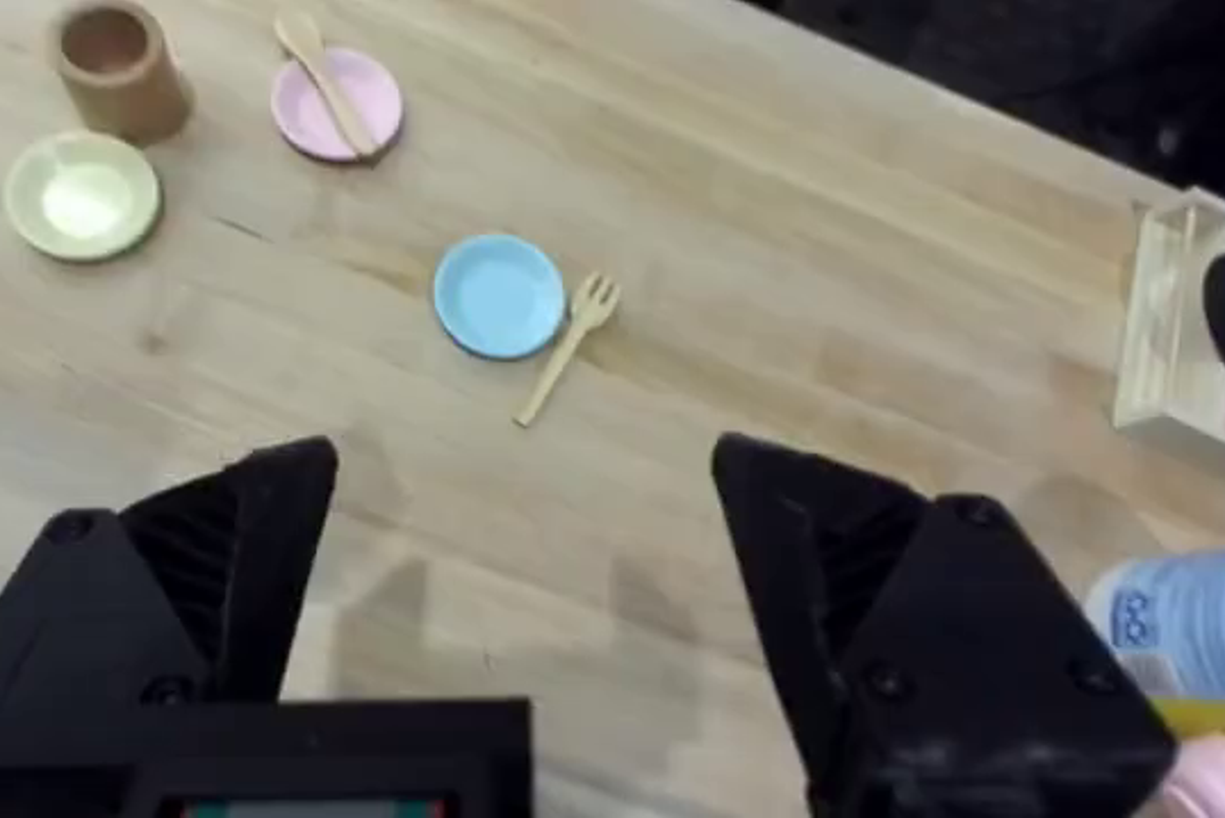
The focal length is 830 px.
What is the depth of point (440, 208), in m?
0.518
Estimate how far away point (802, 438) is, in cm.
51.5
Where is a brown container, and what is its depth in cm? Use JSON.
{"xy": [117, 64], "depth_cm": 47.4}
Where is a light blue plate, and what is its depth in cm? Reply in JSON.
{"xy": [502, 297], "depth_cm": 50.1}
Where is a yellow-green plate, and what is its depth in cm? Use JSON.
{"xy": [83, 194], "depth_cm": 47.4}
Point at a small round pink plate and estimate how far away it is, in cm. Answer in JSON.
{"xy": [365, 101], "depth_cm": 52.2}
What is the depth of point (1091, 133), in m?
1.824
